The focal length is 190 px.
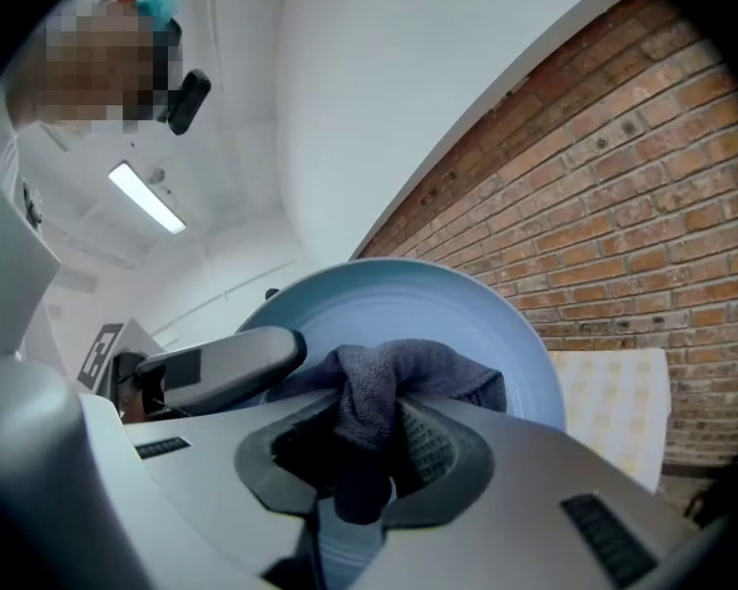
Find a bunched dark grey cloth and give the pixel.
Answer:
(394,378)

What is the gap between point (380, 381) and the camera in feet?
0.300

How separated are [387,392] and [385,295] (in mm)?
80

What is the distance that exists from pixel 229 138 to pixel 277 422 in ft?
8.975

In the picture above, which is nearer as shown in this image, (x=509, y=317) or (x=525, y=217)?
(x=509, y=317)

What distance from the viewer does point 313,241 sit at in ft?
7.532

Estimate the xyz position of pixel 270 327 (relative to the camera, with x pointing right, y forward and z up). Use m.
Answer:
(-0.054, 0.096, -0.018)

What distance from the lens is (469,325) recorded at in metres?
0.157

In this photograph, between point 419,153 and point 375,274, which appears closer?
point 375,274

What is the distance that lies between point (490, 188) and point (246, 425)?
29.87 inches

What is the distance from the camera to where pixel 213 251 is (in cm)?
267.7

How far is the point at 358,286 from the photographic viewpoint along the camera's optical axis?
0.146 metres

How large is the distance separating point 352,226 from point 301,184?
1031 millimetres

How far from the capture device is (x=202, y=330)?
2472mm

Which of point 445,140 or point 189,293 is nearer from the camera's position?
point 445,140

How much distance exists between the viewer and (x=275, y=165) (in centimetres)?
221.6

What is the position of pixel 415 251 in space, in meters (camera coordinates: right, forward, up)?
(0.256, 1.012, 0.242)

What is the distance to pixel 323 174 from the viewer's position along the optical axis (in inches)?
47.09
